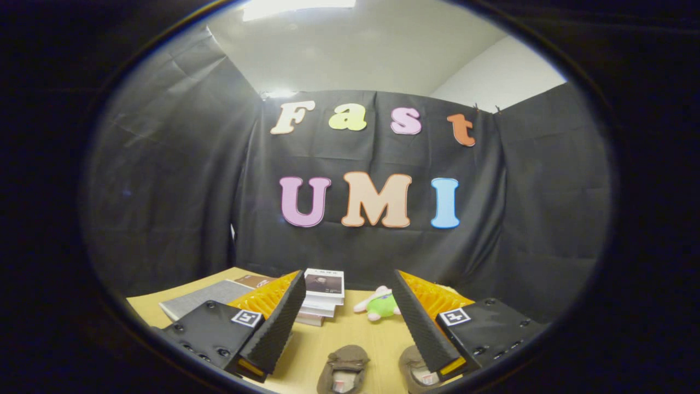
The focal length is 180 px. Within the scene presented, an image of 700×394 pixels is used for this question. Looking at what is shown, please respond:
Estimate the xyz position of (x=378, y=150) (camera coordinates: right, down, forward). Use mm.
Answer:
(139, -357, 1002)

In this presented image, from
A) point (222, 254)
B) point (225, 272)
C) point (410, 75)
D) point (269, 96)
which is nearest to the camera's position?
point (225, 272)

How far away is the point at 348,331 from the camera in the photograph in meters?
0.42

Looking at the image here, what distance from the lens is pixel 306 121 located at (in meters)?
1.06

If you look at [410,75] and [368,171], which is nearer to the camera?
[368,171]

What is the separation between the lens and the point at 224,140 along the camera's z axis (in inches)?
32.35

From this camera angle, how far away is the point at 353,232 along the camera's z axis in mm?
967

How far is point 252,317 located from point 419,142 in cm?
116.1

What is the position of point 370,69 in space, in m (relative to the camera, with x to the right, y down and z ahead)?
(0.217, -2.077, 1.748)

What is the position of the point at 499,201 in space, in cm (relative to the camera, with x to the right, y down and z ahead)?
(94.3, -2.2, 88.6)

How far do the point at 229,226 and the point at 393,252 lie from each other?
100.8 centimetres

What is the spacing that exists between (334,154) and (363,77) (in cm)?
193.5

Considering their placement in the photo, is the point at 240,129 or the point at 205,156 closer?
the point at 205,156

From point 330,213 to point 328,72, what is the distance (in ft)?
7.30

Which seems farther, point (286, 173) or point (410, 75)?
point (410, 75)

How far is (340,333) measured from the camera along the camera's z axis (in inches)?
16.03

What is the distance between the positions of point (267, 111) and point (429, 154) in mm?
1222

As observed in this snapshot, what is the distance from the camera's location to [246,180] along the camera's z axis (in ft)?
3.29

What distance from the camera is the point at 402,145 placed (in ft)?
3.29

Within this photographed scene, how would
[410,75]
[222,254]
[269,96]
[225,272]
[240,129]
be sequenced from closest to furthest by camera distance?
[225,272]
[222,254]
[240,129]
[269,96]
[410,75]

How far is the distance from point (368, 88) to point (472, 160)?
211.1 centimetres

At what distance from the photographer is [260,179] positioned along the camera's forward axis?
1.02m

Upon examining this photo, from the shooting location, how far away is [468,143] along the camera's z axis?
1005 mm
